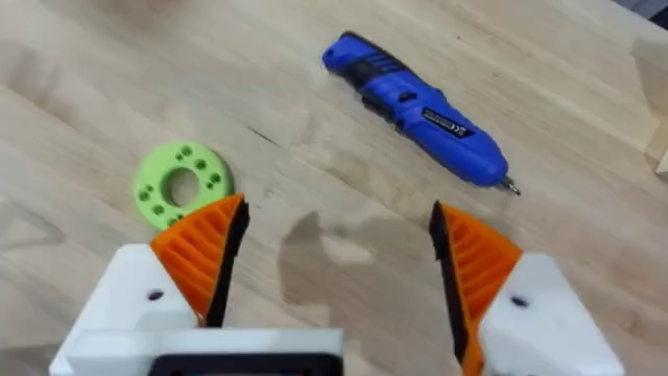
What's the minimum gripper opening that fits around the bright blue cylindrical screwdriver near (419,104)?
50 millimeters
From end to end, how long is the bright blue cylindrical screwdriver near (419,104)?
228 millimeters
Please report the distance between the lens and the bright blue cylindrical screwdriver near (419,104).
351 millimeters
